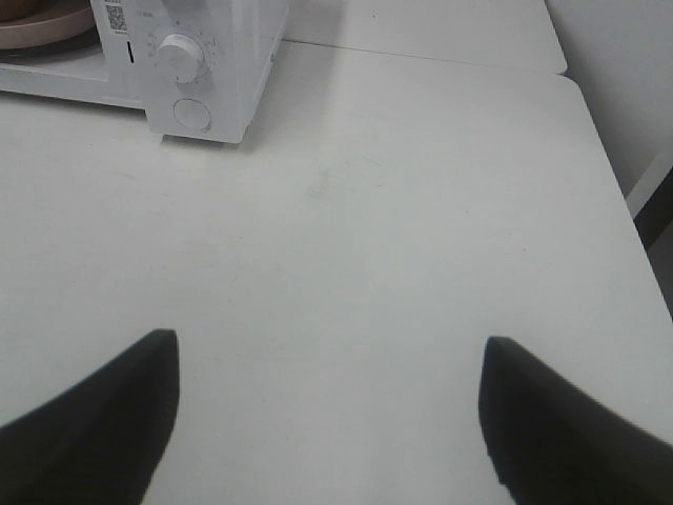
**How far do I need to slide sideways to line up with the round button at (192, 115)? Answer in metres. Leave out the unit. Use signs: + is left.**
+0.127

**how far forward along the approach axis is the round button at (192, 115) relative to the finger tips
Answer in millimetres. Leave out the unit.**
405

